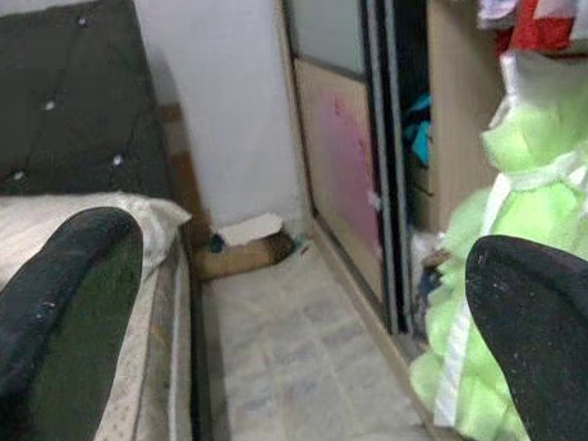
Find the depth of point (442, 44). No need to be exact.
The camera sees point (442, 44) at a depth of 931 mm.

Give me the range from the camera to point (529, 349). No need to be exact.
Point (529, 349) is at a depth of 84 mm.

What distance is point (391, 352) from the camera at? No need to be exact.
Judging by eye, point (391, 352) is 1259 mm from the camera.

